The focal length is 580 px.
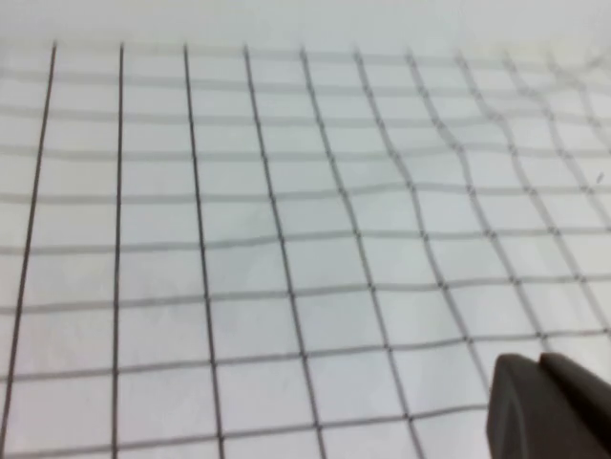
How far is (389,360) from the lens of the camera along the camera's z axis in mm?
360

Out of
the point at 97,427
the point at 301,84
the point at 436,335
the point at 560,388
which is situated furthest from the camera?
the point at 301,84

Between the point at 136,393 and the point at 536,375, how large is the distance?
0.253 m

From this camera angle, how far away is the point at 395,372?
356mm

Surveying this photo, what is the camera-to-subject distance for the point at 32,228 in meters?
0.367

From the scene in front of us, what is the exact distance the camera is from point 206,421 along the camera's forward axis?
1.023ft

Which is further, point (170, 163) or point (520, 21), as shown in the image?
point (520, 21)

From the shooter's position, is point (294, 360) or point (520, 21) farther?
point (520, 21)

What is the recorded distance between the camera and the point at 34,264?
1.148ft

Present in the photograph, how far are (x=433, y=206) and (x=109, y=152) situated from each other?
0.248 meters

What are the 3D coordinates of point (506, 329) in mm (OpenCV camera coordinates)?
(138, 60, 397)

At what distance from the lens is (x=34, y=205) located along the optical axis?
379 millimetres

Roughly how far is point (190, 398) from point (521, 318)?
234 millimetres

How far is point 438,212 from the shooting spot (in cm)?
45.3

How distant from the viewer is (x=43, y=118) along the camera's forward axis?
43.2cm

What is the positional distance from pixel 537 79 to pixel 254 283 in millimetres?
407

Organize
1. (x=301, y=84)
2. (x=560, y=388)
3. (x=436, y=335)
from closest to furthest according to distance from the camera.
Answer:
(x=560, y=388) → (x=436, y=335) → (x=301, y=84)

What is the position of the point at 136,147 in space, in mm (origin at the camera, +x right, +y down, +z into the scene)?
(-124, -70, 431)

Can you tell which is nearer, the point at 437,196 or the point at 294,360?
the point at 294,360

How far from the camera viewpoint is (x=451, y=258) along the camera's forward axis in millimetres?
425

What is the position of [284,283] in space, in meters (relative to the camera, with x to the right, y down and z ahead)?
(-0.012, 0.027, 0.379)

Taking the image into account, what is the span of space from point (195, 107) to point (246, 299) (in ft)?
0.616

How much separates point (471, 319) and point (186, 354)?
0.191m
